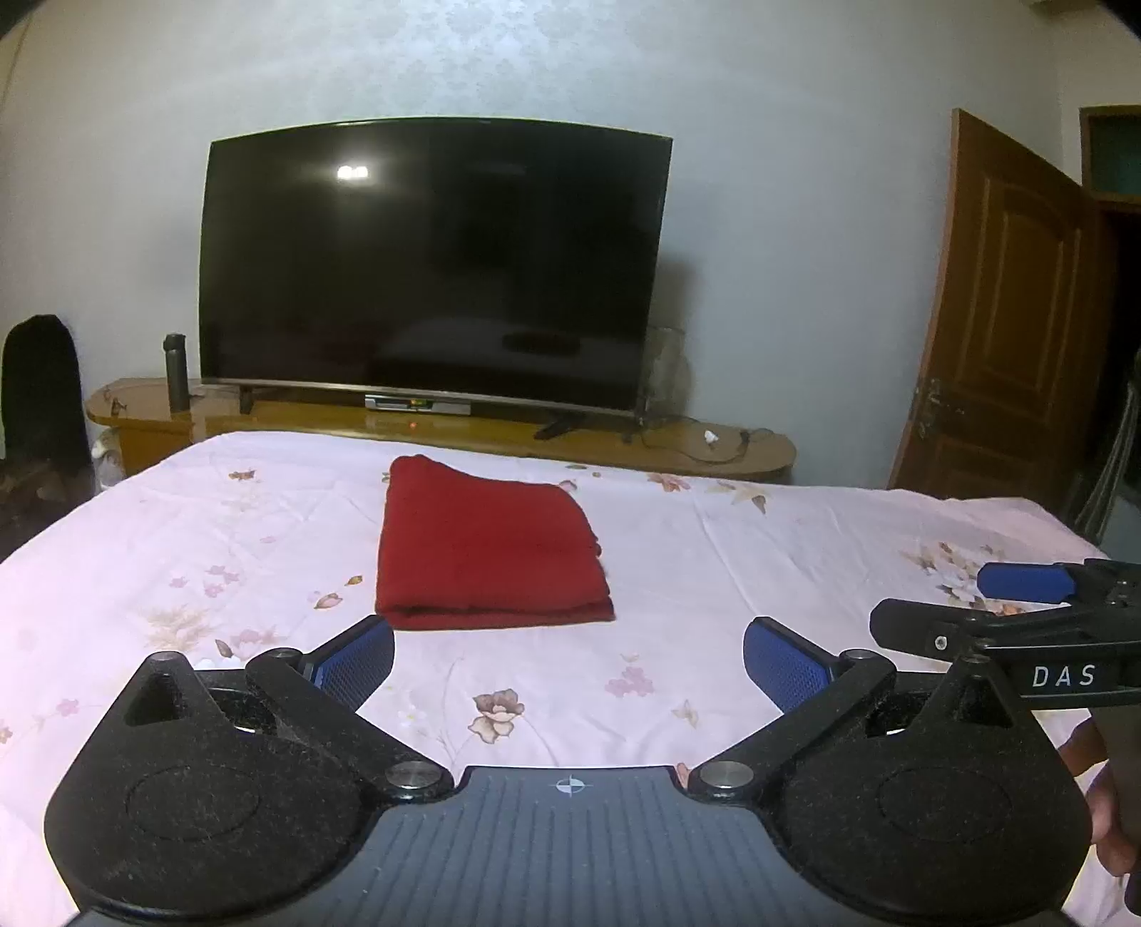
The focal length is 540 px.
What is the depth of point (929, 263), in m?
1.334
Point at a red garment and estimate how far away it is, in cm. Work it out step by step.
Location: (473, 552)
Endpoints: (380, 543), (596, 540)
Apparent span = √((596 − 380)² + (543 − 540)²) = 216 px
Real span ≈ 24.5 cm
Distance from the camera = focal length × real span / apparent span = 540 × 24.5 / 216 = 61.2 cm
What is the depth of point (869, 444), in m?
1.618
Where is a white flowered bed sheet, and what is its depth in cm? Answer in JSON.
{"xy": [239, 548], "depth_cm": 55.7}
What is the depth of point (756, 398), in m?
1.543
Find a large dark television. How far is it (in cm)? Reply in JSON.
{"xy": [461, 259], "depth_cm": 109.2}
